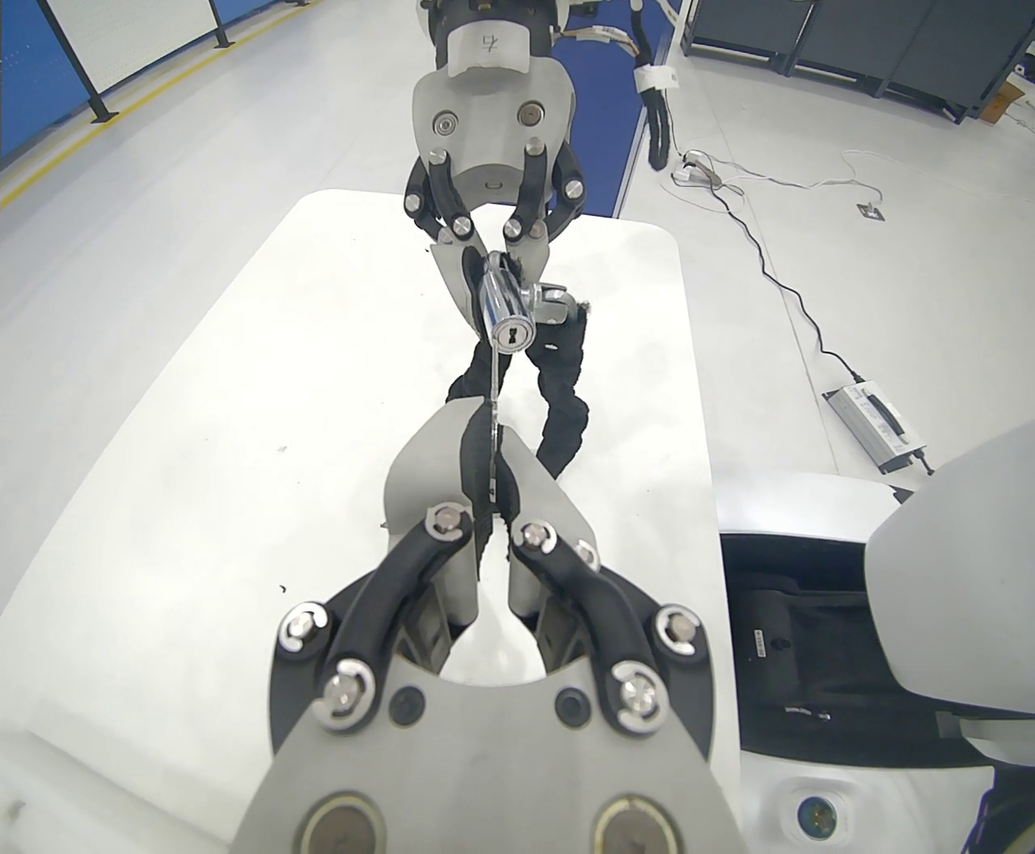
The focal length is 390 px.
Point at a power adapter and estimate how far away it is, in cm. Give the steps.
Location: (876, 430)
Edges: (848, 385), (909, 465)
Apparent size = √((909 - 848)² + (465 - 385)²) = 101 px
True size ≈ 27.2 cm
Depth = focal length · true size / apparent size = 390 · 27.2 / 101 = 105.0 cm
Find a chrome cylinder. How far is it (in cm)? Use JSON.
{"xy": [504, 311], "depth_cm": 15.2}
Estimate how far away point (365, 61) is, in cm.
268.5
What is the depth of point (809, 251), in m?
1.594
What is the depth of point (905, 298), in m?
1.453
